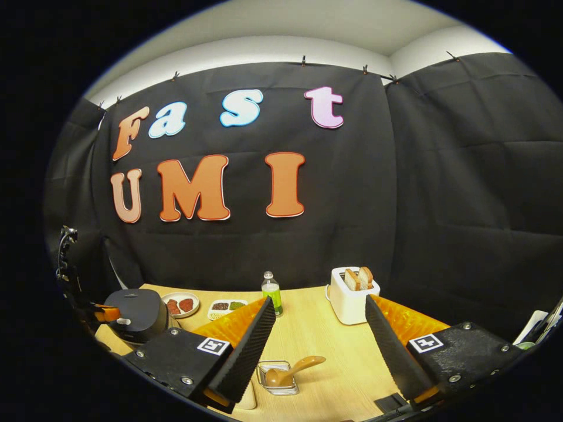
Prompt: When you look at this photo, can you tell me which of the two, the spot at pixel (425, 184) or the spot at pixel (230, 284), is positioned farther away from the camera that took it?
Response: I think the spot at pixel (230, 284).

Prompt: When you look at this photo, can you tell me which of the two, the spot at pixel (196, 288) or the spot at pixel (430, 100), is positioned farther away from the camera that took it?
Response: I think the spot at pixel (196, 288).

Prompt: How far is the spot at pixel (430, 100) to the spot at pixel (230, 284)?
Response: Roughly 1422 mm in a straight line.

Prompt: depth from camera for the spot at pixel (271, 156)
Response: Roughly 771 mm.

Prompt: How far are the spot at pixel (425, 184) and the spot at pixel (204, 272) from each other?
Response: About 1131 mm apart.

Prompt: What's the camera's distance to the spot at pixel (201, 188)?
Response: About 767 mm.

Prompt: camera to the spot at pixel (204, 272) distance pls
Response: 820 mm or so.

